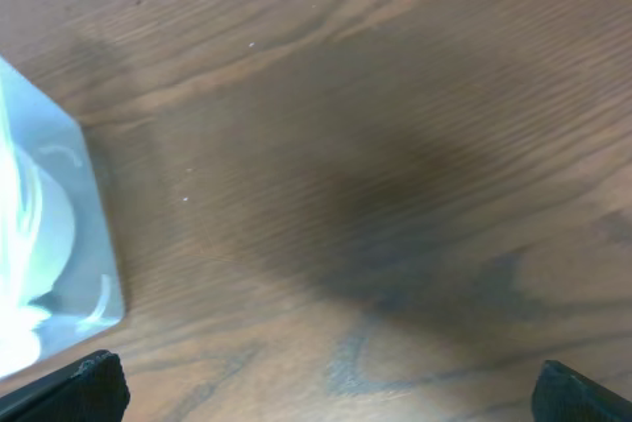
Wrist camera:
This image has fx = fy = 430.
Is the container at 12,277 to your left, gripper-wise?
yes
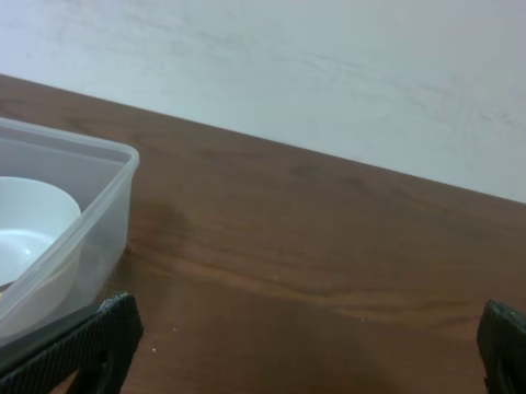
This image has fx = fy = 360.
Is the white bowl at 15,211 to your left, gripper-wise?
yes
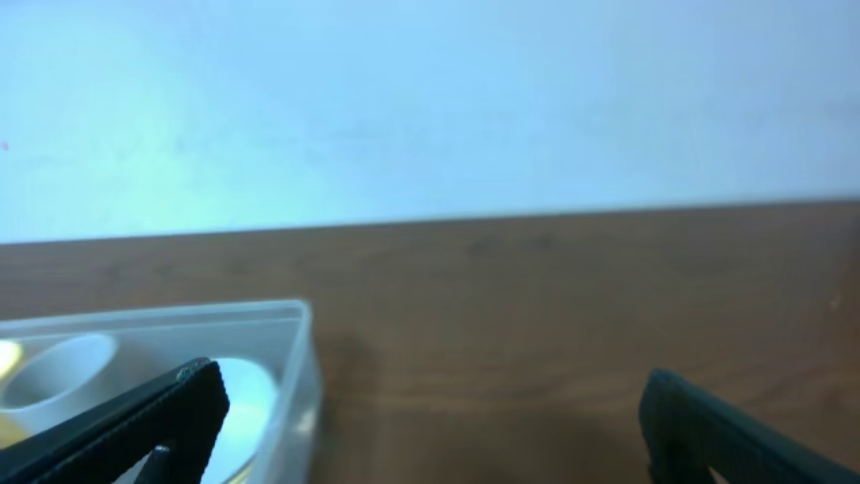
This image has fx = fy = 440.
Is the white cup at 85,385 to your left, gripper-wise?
yes
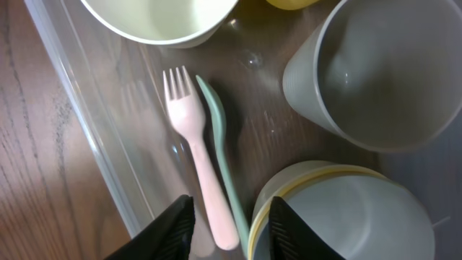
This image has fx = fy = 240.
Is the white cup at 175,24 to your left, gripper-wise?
yes
